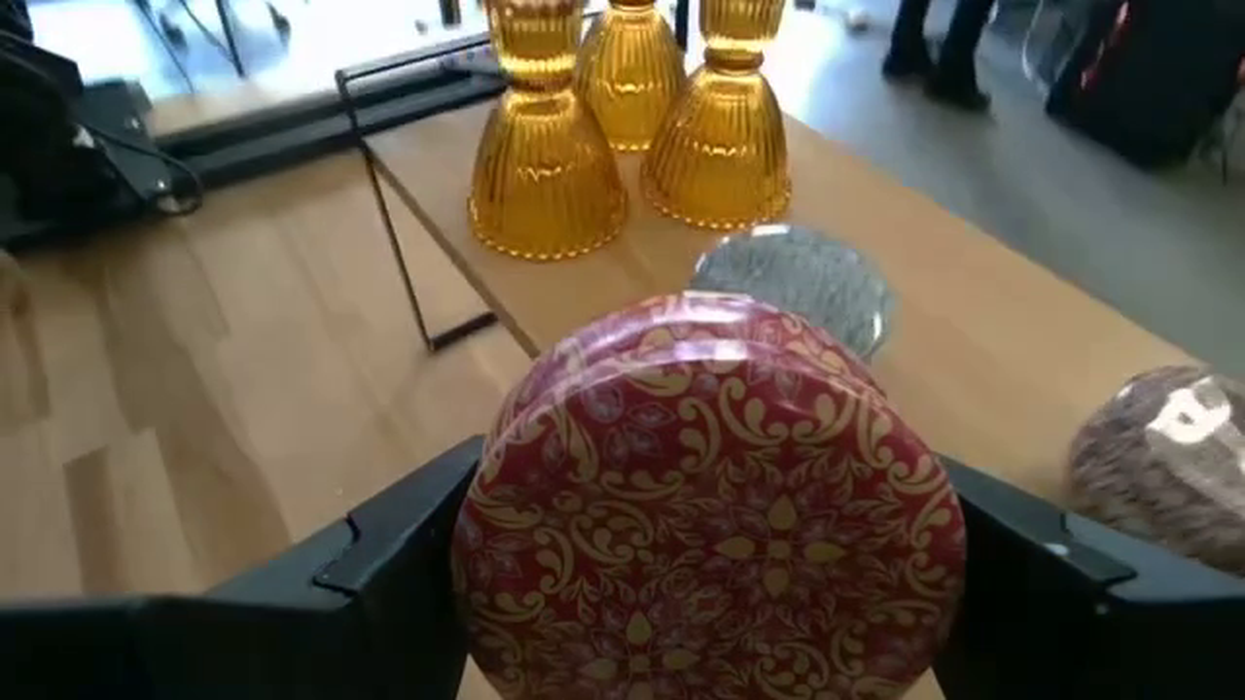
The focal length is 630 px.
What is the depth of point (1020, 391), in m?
0.218
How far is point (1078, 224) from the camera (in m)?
2.000
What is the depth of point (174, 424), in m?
0.366
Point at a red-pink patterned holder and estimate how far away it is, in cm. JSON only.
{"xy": [711, 494], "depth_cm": 7.0}
